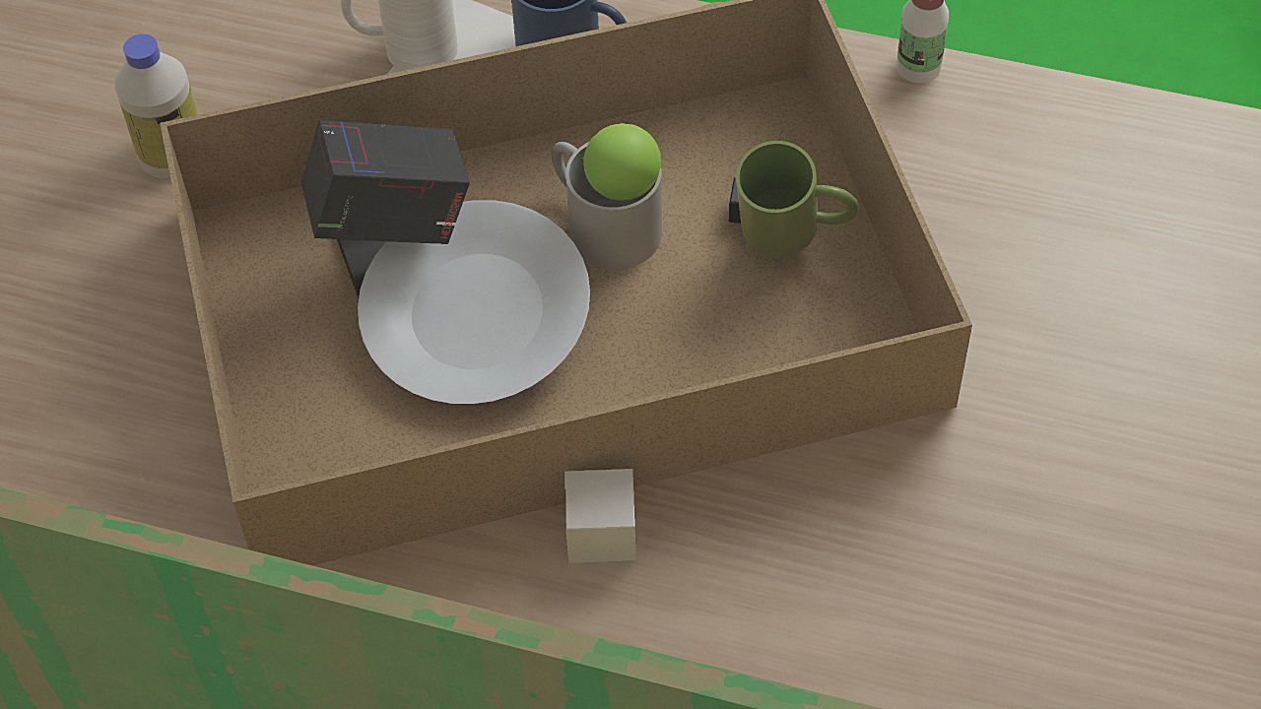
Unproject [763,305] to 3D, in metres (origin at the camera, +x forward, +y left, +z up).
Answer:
(1.855, -0.117, 0.043)

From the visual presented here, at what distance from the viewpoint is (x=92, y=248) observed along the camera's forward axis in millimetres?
1911

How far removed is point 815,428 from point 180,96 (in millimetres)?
642

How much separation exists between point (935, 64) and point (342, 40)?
57.2 centimetres

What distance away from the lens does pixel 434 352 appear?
182.4 centimetres

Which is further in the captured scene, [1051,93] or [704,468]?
[1051,93]

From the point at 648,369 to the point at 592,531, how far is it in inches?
7.82

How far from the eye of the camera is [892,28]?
3.139 metres

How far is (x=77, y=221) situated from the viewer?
1.930 metres

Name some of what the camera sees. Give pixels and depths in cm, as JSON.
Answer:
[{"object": "plate", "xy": [476, 305], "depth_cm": 184.2}, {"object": "block", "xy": [600, 515], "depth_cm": 167.6}]

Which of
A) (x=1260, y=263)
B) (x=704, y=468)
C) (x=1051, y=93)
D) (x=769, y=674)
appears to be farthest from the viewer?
(x=1051, y=93)

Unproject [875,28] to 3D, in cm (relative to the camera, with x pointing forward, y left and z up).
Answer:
(314.0, -36.4, 48.6)

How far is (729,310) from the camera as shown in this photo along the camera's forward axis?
1853 millimetres

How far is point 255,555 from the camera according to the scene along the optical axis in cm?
132.5

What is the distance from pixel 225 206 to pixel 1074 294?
770mm

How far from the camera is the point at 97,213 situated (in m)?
1.935

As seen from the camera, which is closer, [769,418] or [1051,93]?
[769,418]

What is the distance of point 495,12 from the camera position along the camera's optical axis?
2069 millimetres
